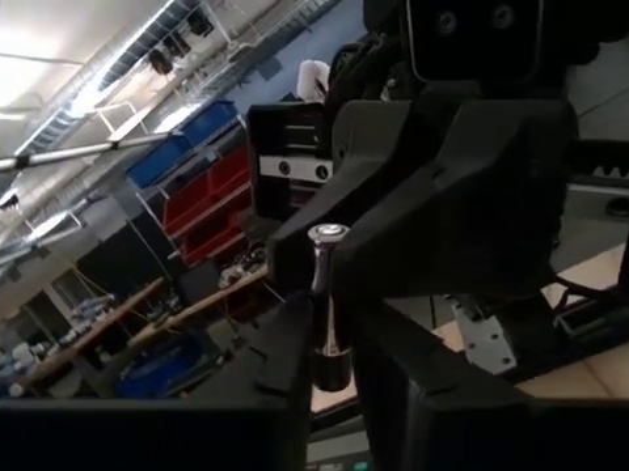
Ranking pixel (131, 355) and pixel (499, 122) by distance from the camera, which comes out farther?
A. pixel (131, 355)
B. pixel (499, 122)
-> A
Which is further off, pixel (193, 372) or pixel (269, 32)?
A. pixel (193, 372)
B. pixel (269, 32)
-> B
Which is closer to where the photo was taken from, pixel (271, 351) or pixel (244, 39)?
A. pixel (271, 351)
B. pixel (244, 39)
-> A
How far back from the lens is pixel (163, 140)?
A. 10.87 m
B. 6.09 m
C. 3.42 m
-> C
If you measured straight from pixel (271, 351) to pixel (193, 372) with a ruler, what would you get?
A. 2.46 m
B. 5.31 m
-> A
